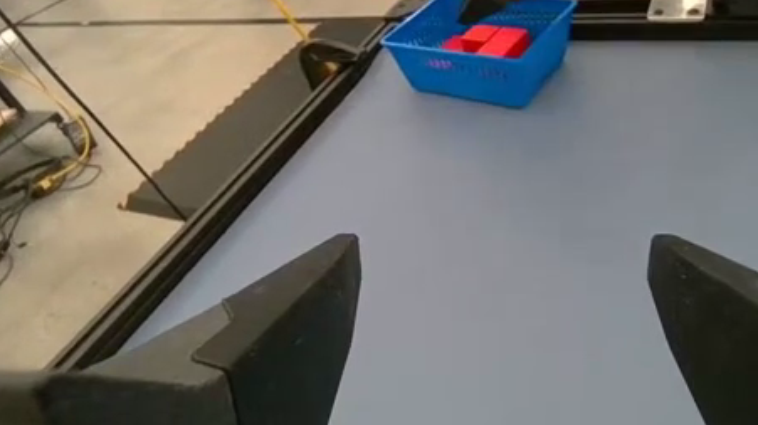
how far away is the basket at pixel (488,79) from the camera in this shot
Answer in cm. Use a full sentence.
In this image, the depth of the basket is roughly 47.1 cm.

